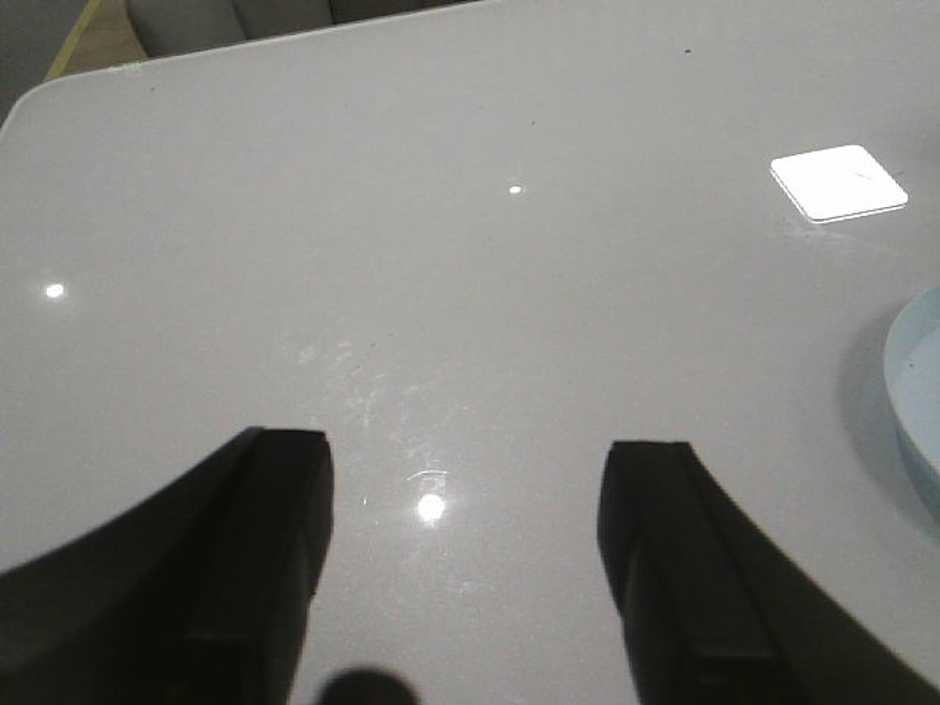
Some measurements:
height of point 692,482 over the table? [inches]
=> 8.8
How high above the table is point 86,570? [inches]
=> 9.7
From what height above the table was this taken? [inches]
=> 12.2
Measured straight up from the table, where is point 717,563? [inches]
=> 9.0
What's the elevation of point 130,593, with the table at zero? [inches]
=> 9.7
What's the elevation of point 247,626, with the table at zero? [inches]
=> 9.3
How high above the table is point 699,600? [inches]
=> 9.1
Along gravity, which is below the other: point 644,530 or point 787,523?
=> point 787,523
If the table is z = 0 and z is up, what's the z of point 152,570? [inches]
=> 9.6
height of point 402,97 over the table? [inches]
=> 0.0
